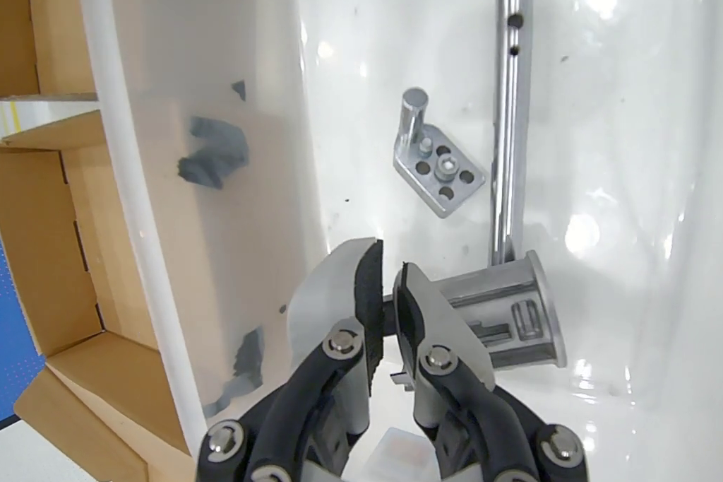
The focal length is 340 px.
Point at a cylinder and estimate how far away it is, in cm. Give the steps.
Location: (505, 314)
Edges: (486, 268), (517, 365)
Span in the image = sqrt((517 - 486)**2 + (365 - 268)**2) = 102 px
True span ~ 3.8 cm
Distance = focal length * true span / span in the image = 340 * 3.8 / 102 = 12.7 cm
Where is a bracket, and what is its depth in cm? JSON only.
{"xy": [435, 169], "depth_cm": 15.1}
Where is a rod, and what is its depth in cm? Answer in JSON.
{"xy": [508, 69], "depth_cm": 13.4}
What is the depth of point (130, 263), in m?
0.308
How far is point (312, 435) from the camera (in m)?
0.073
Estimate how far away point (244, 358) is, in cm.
17.5
